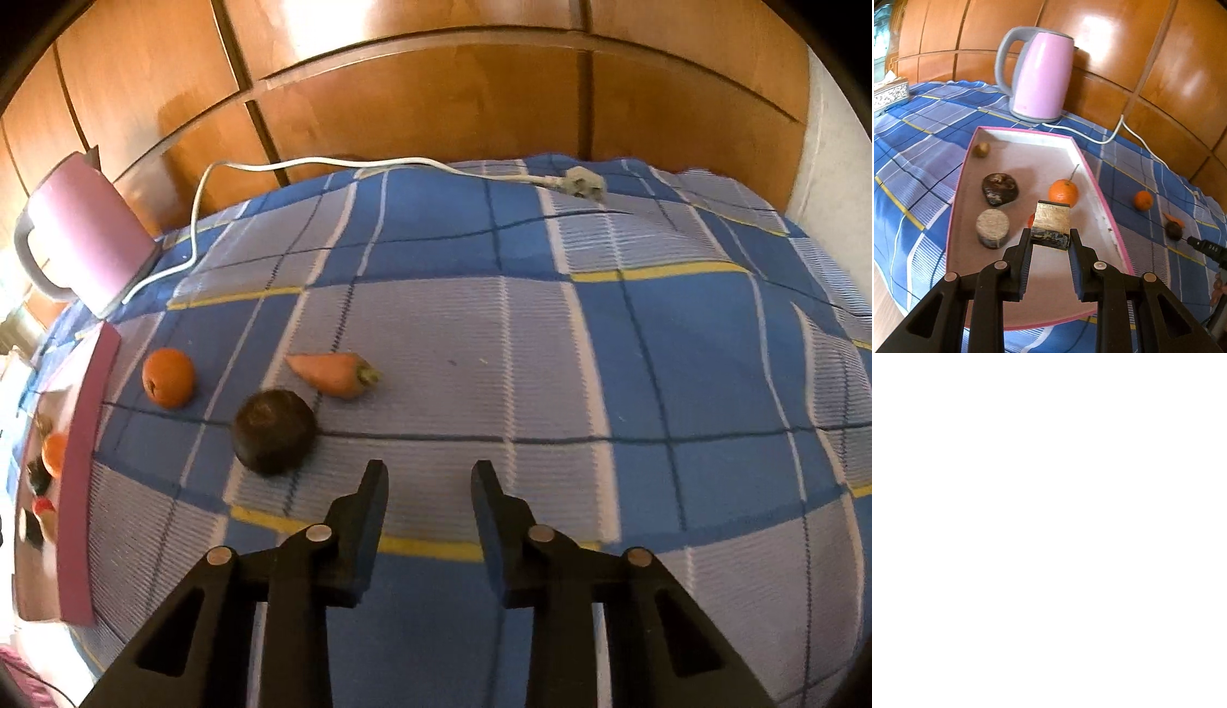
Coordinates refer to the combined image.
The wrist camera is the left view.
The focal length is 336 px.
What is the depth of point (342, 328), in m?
0.194
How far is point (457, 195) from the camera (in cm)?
23.1
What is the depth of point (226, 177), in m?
0.353
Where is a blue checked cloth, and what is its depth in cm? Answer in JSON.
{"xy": [600, 355], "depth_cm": 15.5}
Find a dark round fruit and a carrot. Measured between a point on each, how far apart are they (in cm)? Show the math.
Dark round fruit: pixel (275, 433), depth: about 13.5 cm
Carrot: pixel (336, 373), depth: about 15.4 cm
Offset in the image plane: about 3.5 cm
Depth offset = 15.4 - 13.5 = 1.9 cm
Total distance = sqrt(offset in the image plane^2 + depth offset^2) = sqrt(3.5^2 + 1.9^2) = 4.0 cm
